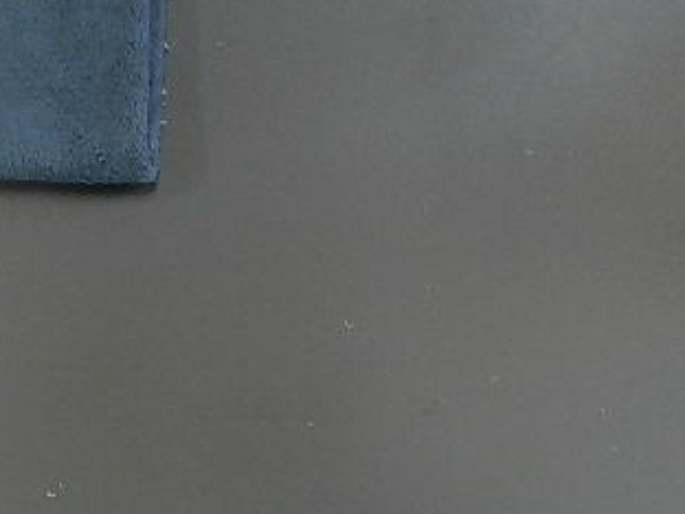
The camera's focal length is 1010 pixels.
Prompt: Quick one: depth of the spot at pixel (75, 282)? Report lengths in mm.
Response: The camera is 390 mm from the spot at pixel (75, 282).

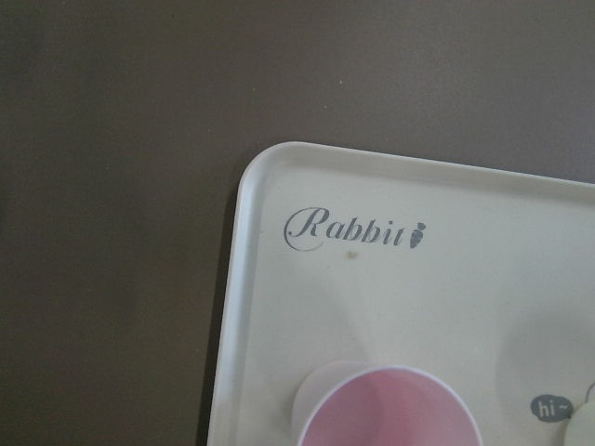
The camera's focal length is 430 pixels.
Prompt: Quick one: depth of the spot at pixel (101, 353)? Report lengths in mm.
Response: The camera is 235 mm from the spot at pixel (101, 353).

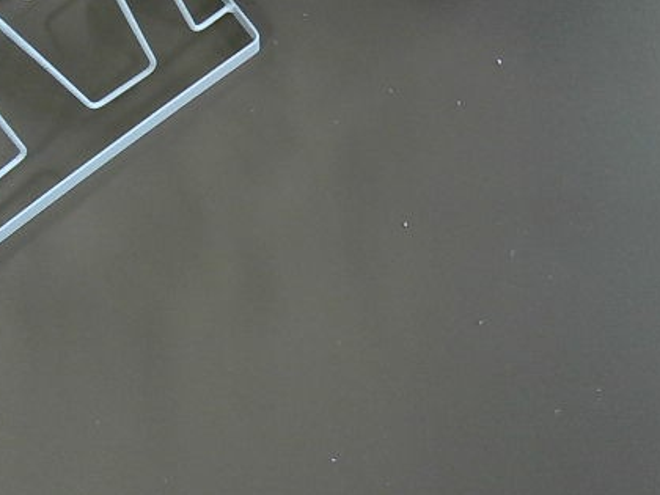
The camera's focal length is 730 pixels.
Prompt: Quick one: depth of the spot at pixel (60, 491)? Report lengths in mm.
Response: The camera is 375 mm from the spot at pixel (60, 491).

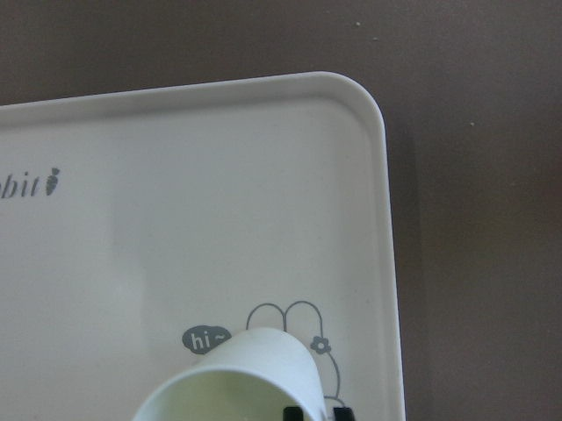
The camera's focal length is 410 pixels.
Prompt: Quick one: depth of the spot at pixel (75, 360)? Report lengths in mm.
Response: The camera is 237 mm from the spot at pixel (75, 360).

